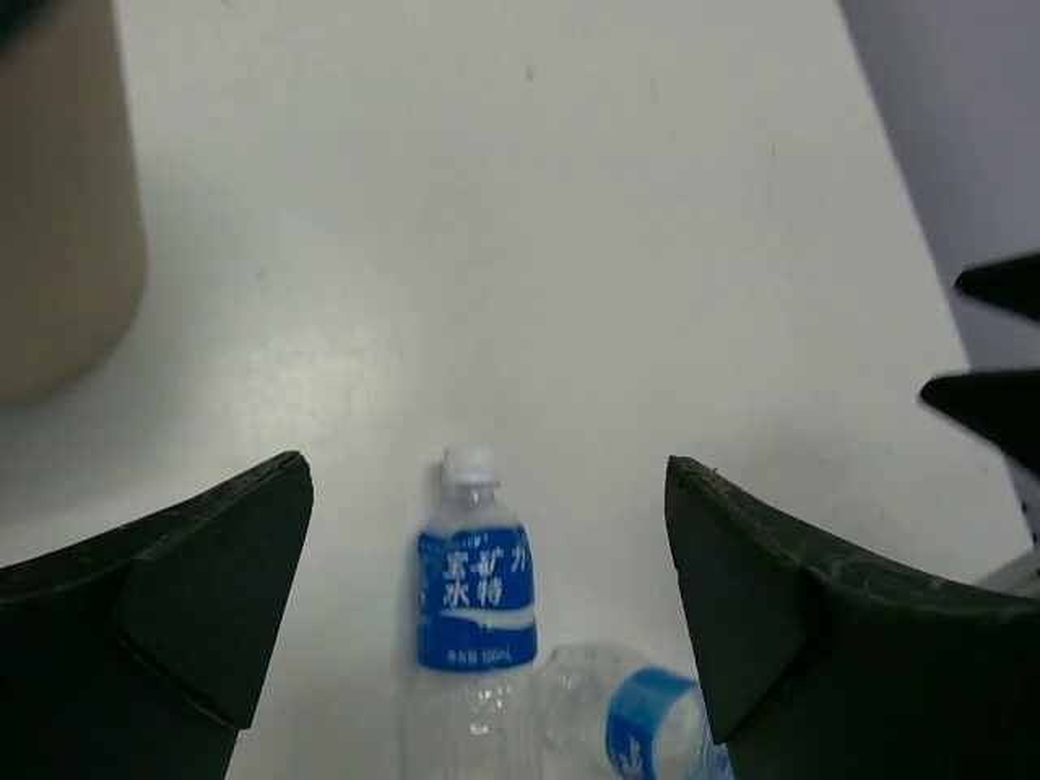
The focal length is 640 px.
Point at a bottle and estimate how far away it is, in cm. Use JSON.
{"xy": [472, 730], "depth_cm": 35.8}
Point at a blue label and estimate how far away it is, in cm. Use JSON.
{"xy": [478, 572], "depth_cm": 31.3}
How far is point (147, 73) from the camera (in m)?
0.357
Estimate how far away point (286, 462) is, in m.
0.136
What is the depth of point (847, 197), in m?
0.580
